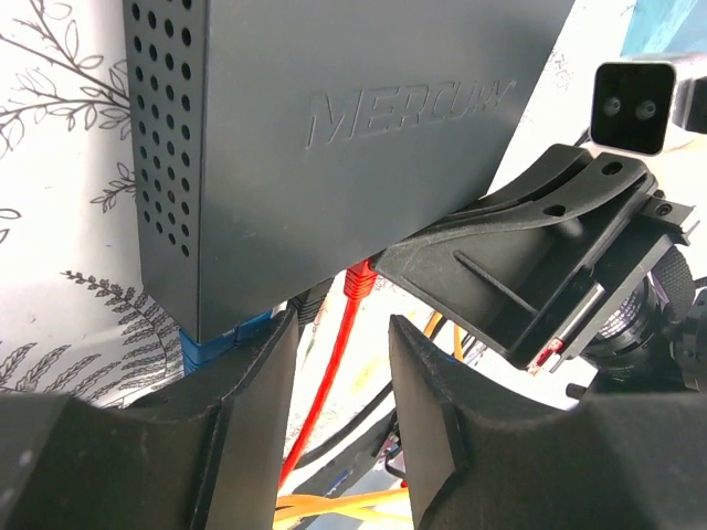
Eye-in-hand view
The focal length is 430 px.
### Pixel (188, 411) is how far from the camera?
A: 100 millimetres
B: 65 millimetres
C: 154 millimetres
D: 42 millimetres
B

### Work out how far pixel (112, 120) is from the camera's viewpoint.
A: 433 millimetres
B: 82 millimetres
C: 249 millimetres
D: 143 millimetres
B

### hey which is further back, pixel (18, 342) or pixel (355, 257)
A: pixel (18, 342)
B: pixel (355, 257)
B

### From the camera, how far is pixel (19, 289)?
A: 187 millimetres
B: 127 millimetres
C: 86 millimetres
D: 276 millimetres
C

